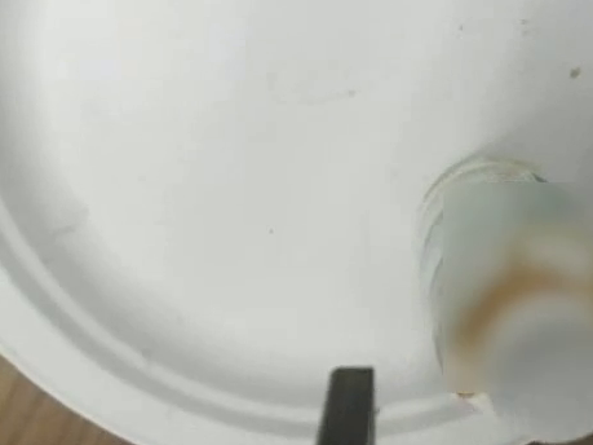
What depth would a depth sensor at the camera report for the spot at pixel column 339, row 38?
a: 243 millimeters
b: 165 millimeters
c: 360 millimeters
a
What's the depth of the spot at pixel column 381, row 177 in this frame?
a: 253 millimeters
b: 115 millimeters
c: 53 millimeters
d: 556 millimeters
a
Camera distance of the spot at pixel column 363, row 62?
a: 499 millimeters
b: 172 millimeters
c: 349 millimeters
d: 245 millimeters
d
